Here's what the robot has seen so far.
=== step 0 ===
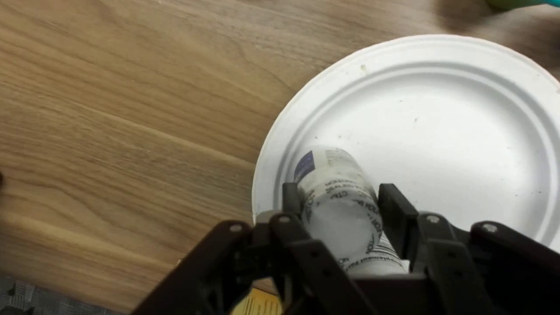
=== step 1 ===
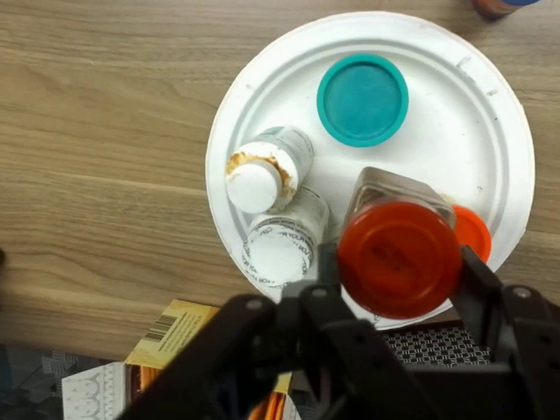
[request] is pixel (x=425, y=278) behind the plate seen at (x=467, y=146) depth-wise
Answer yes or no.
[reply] No
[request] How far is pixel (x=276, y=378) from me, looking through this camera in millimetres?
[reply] Roughly 121 mm
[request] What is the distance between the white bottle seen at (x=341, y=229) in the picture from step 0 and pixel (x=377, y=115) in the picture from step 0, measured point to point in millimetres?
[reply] Roughly 98 mm
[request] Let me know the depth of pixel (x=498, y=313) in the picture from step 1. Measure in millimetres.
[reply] Roughly 119 mm
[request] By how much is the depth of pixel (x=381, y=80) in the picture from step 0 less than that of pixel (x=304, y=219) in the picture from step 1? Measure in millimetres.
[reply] 46 mm
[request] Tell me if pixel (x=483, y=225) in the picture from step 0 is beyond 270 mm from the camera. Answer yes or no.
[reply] No
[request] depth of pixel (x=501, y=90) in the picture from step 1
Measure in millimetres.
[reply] Roughly 249 mm
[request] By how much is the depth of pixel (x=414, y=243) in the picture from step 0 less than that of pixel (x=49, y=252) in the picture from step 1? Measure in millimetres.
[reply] 247 mm
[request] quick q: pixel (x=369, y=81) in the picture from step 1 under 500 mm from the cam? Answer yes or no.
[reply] Yes
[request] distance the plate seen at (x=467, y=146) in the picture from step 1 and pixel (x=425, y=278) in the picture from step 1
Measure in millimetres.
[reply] Roughly 167 mm
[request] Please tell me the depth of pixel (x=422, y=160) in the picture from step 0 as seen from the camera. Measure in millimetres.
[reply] Roughly 224 mm
